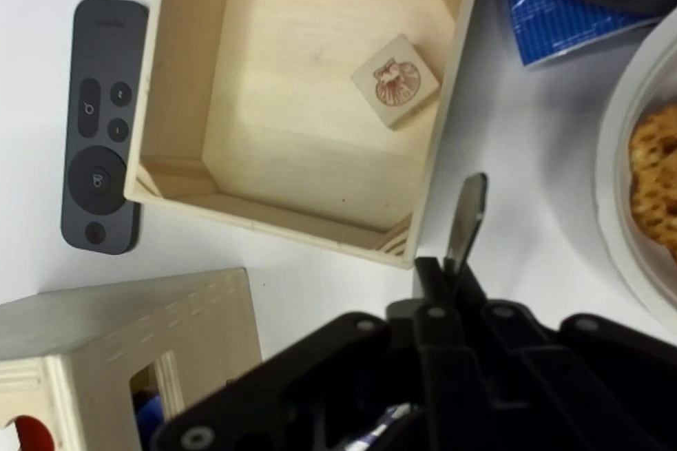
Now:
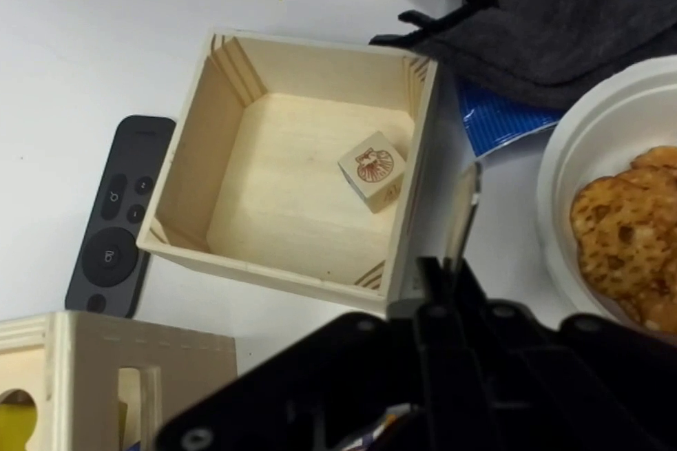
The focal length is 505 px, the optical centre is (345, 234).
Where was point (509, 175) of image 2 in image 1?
[564, 80]
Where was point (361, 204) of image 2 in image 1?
[382, 125]
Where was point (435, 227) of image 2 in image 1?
[467, 151]
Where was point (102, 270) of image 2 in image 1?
[94, 197]
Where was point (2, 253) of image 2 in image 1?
out of view
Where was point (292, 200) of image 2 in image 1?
[297, 113]
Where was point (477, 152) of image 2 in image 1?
[525, 59]
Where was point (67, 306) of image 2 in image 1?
[64, 234]
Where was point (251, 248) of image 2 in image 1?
[254, 171]
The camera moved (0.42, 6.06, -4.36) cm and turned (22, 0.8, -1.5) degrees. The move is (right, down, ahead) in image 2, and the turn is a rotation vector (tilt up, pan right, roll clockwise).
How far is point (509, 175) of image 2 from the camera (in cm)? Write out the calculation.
In image 1: (564, 80)
Lens distortion: small
Without the rotation = (564, 80) rotated by (-22, -0.8, 1.5) degrees = (549, 284)
Parallax in y = 284 - 175 = 109 px
Pixels from centre = 284 - 234 = 50 px
Depth = (focal length × move down - pixels from centre × move ahead) / parallax = (505 × 6.06 - 50 × (-4.36)) / 109 = (3060.3 - (-218)) / 109 = 3278.3 / 109 = 30.1 cm
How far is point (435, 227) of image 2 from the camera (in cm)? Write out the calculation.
In image 1: (467, 151)
Lens distortion: small
Without the rotation = (467, 151) rotated by (-22, -0.8, 1.5) degrees = (461, 351)
Parallax in y = 351 - 227 = 124 px
Pixels from centre = 351 - 234 = 117 px
Depth = (focal length × move down - pixels from centre × move ahead) / parallax = (505 × 6.06 - 117 × (-4.36)) / 124 = (3060.3 - (-510.12)) / 124 = 3570.42 / 124 = 28.8 cm
